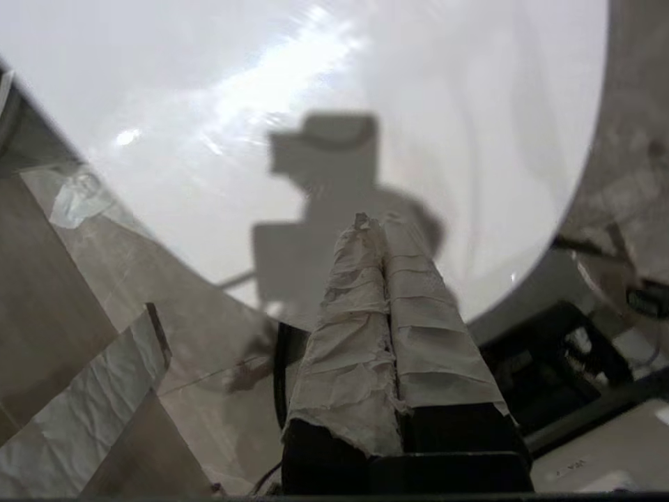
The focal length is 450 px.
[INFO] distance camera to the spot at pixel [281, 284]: 332 millimeters
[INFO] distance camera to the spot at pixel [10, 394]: 570 millimeters
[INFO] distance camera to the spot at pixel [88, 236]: 778 millimeters
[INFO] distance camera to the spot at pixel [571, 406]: 459 millimeters
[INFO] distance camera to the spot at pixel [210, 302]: 813 millimeters
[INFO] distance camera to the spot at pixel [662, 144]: 735 millimeters
